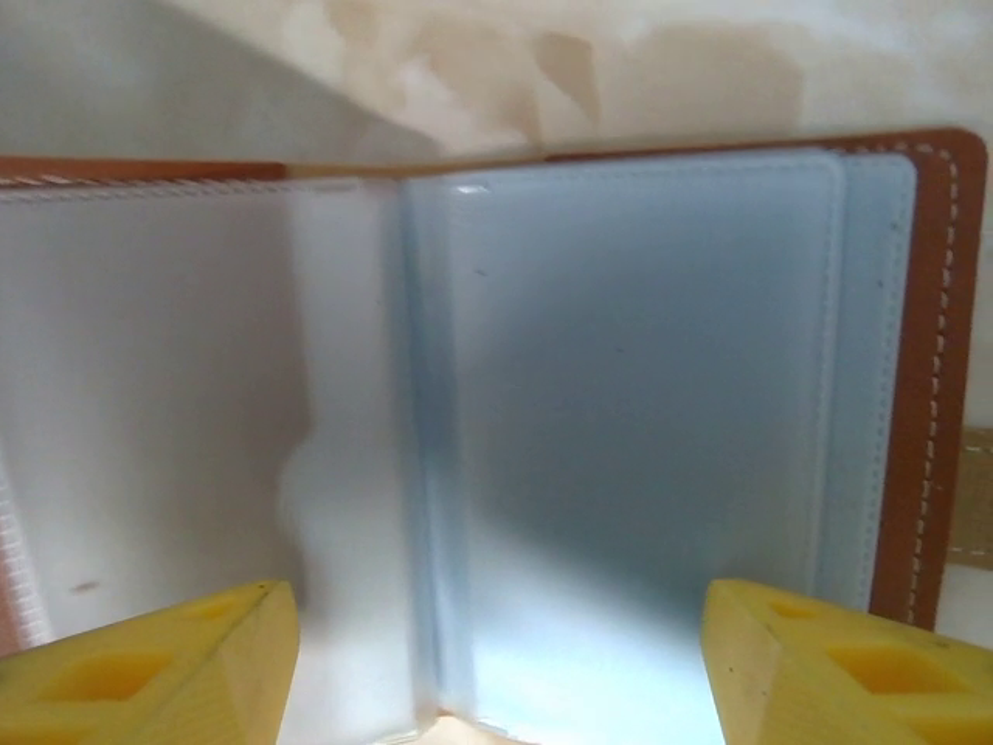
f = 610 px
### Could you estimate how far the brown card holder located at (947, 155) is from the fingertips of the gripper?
3.5 inches, roughly.

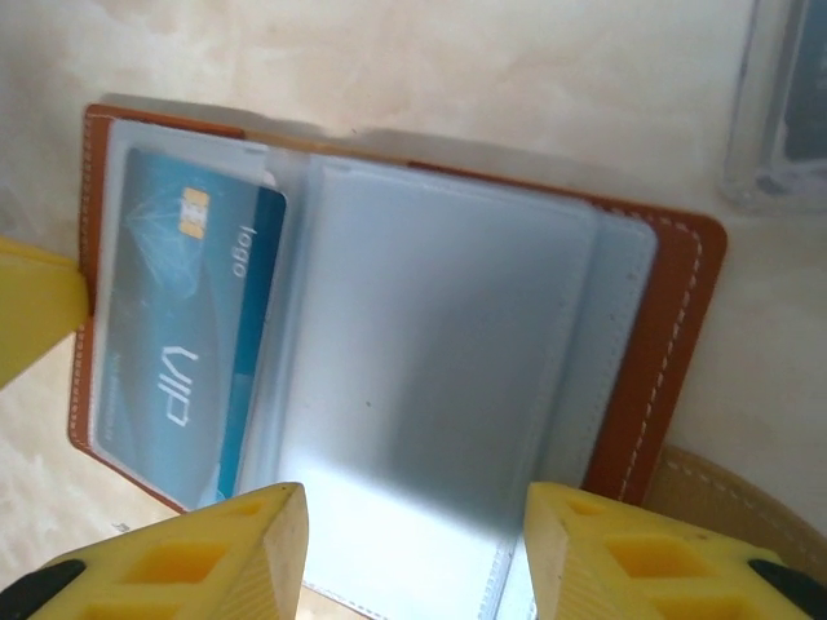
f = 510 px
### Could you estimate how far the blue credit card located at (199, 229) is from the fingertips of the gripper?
3.1 inches, roughly.

